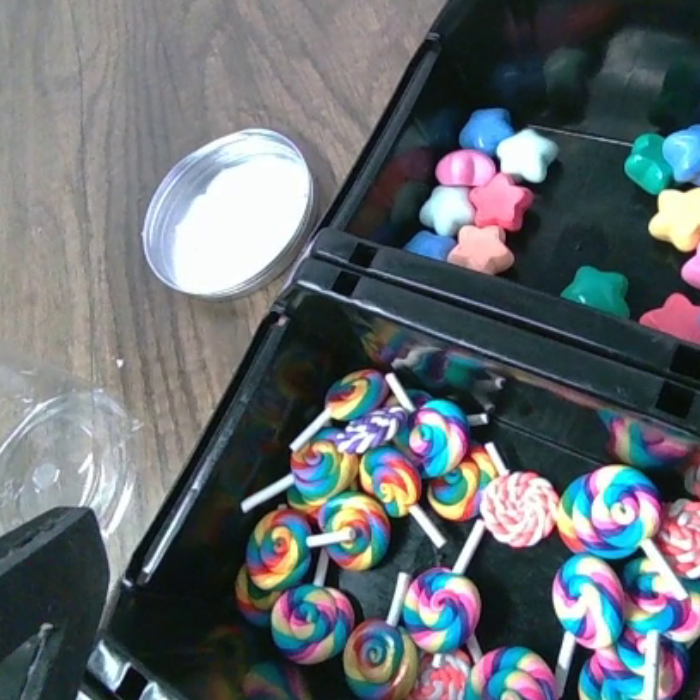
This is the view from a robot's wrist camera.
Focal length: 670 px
[request] Would the tool's pointing direction hit within 3.9 centimeters of the black tray at pixel (x=638, y=19)? Yes or no?
[reply] No.
[request] How far ahead along the tool axis is the black tray at pixel (x=638, y=19) from the TCP in cm? Round it.
[reply] 15 centimeters.
